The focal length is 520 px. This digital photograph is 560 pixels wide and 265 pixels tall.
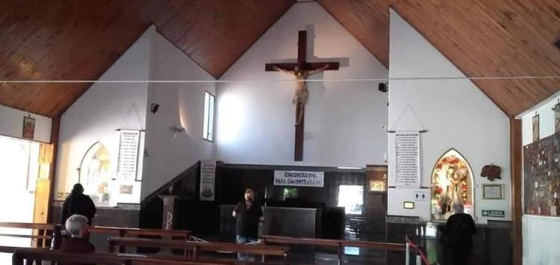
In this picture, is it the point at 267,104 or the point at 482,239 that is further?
the point at 267,104

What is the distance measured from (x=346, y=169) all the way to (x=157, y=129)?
16.5 ft

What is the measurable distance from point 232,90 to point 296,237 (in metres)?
5.76

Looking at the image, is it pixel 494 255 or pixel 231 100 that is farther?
pixel 231 100

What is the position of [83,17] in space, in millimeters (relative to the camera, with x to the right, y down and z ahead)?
(-3319, -1940, 8734)

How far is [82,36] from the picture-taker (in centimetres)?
913

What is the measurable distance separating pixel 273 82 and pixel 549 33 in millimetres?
8669

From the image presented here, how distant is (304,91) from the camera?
44.8 feet

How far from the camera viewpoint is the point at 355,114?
43.9 ft

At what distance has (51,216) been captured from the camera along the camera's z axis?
10.4m

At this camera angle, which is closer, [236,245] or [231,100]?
[236,245]

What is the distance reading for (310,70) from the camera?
531 inches

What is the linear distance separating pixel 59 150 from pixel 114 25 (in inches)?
120

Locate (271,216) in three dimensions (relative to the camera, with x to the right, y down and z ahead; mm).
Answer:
(-163, 1591, 9852)

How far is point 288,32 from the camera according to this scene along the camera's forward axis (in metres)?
14.0

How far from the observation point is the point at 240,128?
14.1 metres

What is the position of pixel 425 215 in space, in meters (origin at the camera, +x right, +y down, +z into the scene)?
(2.48, 1.42, 8.84)

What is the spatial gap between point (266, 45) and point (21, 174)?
6.82 m

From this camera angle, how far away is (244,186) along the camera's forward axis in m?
13.8

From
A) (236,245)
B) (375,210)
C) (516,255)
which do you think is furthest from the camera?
(375,210)

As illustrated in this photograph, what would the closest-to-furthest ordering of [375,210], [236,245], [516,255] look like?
[236,245] < [516,255] < [375,210]

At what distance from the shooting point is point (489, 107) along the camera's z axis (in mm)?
8938

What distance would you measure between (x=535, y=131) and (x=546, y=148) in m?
0.67
